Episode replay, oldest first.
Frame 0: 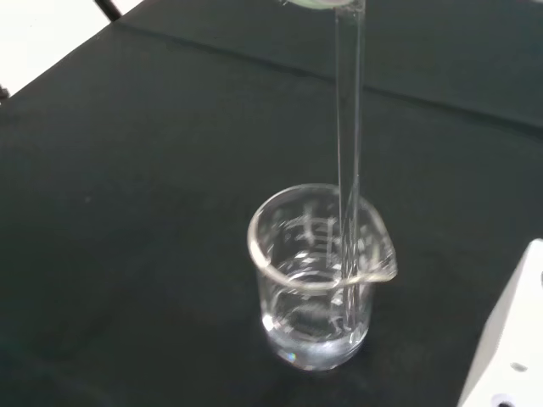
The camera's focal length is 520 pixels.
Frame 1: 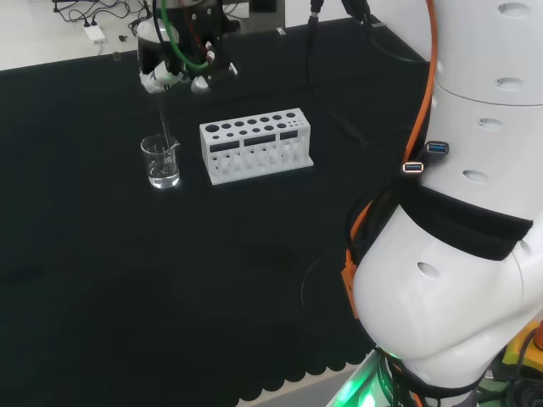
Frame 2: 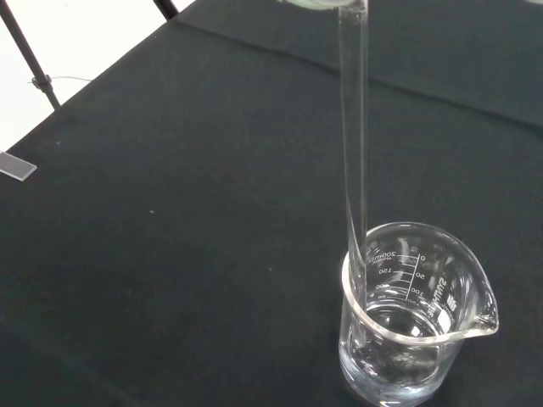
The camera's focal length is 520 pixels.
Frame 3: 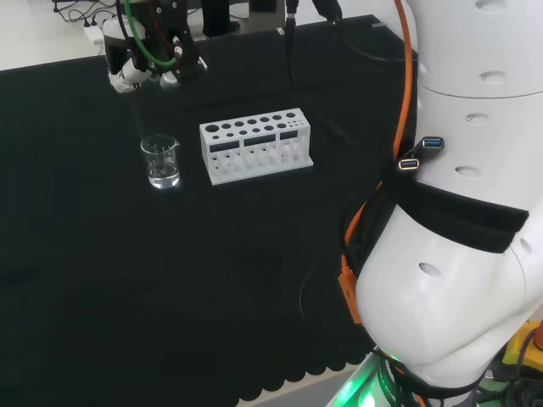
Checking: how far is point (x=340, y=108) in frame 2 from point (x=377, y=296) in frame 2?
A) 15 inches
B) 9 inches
B
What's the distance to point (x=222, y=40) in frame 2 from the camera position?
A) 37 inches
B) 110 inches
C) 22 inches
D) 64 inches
C
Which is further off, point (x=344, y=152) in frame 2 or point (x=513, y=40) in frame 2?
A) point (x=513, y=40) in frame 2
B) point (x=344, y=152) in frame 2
A
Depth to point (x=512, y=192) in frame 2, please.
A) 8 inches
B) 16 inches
B
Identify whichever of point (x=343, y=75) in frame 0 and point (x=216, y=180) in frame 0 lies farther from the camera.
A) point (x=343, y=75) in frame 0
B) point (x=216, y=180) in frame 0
A
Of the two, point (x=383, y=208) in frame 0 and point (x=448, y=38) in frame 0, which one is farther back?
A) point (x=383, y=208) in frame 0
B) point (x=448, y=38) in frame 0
B
